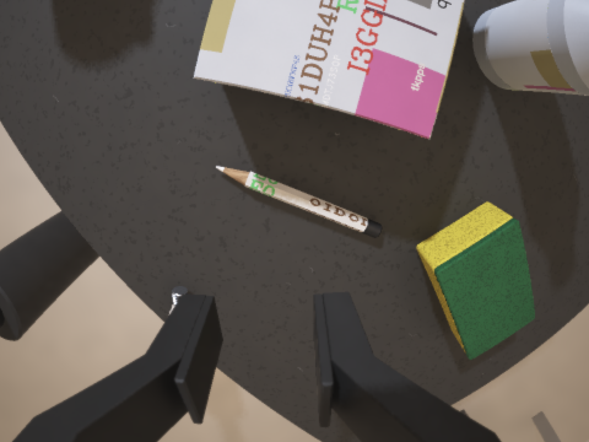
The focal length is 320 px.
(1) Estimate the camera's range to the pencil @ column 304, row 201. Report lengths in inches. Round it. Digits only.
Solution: 8
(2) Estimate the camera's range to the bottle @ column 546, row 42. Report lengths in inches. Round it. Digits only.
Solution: 4
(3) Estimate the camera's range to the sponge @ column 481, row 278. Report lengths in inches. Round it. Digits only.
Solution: 7
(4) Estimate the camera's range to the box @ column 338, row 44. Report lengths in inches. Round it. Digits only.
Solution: 5
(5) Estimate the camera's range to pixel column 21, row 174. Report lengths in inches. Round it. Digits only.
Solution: 34
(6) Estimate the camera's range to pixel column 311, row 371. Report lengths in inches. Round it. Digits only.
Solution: 10
